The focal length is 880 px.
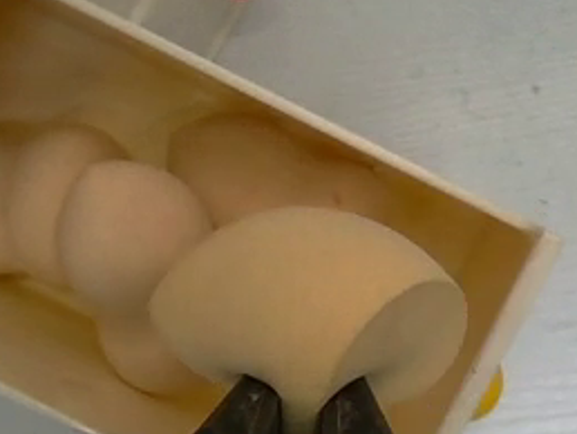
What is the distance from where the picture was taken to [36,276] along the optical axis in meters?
0.20

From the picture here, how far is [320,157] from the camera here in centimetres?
20.0

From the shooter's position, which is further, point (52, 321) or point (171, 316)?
point (52, 321)

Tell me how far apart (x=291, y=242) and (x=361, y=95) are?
17.7 cm

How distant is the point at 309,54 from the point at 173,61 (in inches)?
5.69

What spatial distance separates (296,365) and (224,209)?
0.07m

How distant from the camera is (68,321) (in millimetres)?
211

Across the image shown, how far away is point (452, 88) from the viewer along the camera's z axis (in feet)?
1.00

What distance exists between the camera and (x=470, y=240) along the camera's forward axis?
0.616 ft

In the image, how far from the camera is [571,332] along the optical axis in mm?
301

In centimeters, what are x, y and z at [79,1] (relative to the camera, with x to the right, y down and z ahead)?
(-3.8, -3.9, 16.6)

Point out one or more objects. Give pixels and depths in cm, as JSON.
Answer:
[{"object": "peach sponge", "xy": [305, 318], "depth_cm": 13.4}]

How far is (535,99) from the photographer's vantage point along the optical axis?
0.993ft

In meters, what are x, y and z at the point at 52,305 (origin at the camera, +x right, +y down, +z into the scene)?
(-0.057, 0.022, 0.216)

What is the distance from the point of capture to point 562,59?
0.989ft

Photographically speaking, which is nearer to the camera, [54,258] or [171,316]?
[171,316]

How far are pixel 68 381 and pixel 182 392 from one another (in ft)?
0.08

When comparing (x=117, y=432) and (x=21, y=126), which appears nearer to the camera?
(x=117, y=432)
